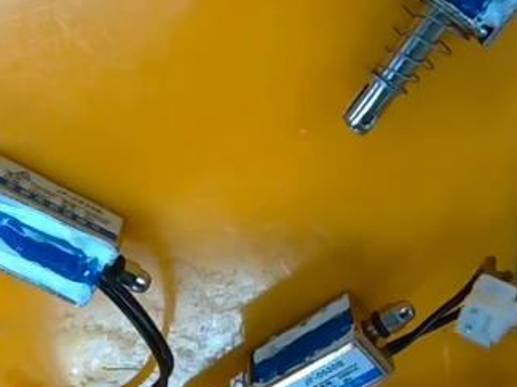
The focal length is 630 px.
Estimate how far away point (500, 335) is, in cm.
13.2
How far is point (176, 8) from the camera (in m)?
0.11
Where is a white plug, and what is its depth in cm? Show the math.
Pixel: (490, 311)
Endpoints: (476, 343), (507, 282)
Apparent span = sqrt((507 - 476)**2 + (343 - 282)**2) = 68 px
Real span ~ 1.5 cm
Depth = focal length * real span / apparent span = 630 * 1.5 / 68 = 13.9 cm
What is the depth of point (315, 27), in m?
0.11
